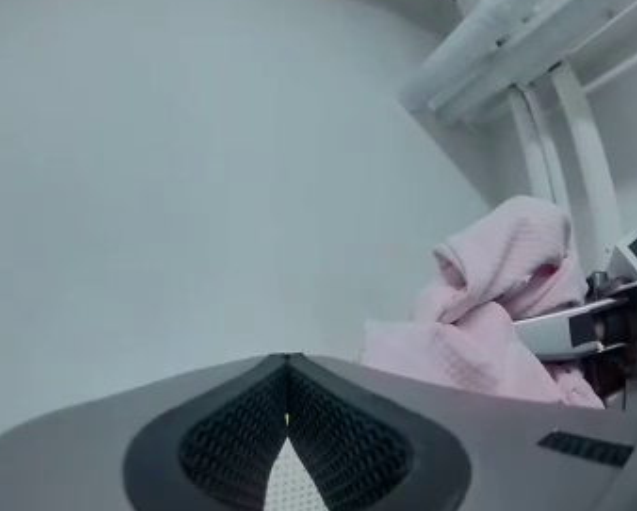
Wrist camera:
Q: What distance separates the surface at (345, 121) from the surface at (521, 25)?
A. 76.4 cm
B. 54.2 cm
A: A
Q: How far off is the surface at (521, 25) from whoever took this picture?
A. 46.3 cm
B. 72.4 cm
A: B
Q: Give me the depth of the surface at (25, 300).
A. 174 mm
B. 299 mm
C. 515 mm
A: C
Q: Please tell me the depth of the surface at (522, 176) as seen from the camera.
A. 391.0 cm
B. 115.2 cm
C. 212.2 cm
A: B
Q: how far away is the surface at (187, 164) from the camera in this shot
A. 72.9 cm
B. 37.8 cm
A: A
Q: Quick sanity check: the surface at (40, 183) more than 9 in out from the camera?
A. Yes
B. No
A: A
